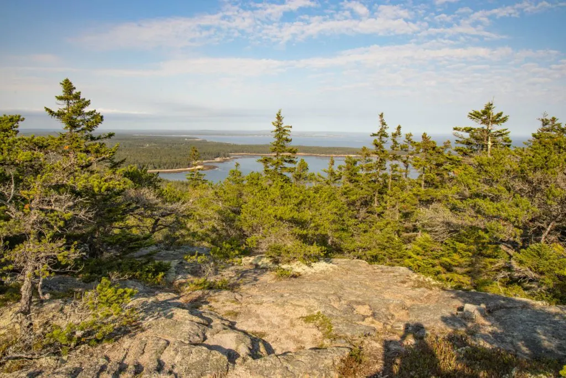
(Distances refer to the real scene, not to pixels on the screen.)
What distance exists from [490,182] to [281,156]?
762 inches

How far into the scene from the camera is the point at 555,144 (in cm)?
1755

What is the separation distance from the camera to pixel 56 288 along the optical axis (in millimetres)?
12242

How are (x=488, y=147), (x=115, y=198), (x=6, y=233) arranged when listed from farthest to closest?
1. (x=488, y=147)
2. (x=115, y=198)
3. (x=6, y=233)

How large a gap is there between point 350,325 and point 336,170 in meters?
31.0

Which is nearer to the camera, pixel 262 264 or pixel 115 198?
pixel 115 198

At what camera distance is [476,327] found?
10.8 meters

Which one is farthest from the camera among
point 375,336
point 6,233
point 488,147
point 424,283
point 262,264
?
point 488,147

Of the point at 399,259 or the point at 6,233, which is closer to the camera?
the point at 6,233

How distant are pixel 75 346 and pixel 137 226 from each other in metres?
8.35

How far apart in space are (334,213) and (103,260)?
1477cm

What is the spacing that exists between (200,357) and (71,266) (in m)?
7.93

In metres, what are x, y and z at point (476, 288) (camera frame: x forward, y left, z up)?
(16.89, -11.23, -5.77)

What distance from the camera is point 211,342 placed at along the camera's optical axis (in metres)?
9.31

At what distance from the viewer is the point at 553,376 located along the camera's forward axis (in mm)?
7004

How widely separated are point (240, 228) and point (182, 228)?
4.37m

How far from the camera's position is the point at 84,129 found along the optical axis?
22.1 m

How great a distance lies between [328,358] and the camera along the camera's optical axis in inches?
345

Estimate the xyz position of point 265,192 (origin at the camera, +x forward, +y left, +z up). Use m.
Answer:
(19.34, 1.19, -0.22)

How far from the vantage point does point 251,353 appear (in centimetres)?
902

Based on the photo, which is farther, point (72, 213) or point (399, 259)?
point (399, 259)

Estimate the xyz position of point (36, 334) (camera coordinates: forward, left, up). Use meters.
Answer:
(8.11, 6.87, -4.05)

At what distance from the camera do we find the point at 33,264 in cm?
832
